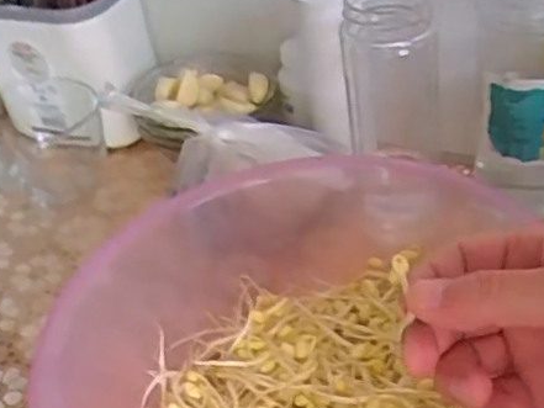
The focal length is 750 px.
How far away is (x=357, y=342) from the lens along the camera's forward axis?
43.8 cm

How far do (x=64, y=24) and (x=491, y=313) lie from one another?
486 mm

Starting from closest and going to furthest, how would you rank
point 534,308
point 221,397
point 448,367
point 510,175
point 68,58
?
point 534,308 → point 448,367 → point 221,397 → point 510,175 → point 68,58

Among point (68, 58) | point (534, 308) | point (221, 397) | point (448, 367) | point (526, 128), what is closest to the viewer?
point (534, 308)

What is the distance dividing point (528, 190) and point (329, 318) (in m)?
0.21

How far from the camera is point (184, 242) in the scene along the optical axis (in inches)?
22.63

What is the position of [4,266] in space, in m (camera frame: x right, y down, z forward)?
(-0.203, 0.050, 0.612)

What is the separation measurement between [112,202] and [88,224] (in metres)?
0.03

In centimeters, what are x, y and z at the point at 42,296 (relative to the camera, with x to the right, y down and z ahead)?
(-16.6, 6.9, 57.7)

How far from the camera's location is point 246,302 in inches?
19.95

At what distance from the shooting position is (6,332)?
554mm

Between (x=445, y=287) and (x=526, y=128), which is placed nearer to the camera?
(x=445, y=287)

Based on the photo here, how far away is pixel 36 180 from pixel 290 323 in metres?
0.29

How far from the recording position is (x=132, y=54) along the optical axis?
70.2cm

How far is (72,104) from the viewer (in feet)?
2.27

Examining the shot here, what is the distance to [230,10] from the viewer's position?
0.71 m

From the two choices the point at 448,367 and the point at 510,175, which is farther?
the point at 510,175

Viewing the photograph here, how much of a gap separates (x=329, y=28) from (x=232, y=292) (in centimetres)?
20.5

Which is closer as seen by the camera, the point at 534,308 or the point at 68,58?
the point at 534,308

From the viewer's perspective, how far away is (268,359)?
1.444 ft

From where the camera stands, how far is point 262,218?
580mm

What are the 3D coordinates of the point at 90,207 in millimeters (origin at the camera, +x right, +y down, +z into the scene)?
(-147, 5, 653)

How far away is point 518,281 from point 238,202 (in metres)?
0.31
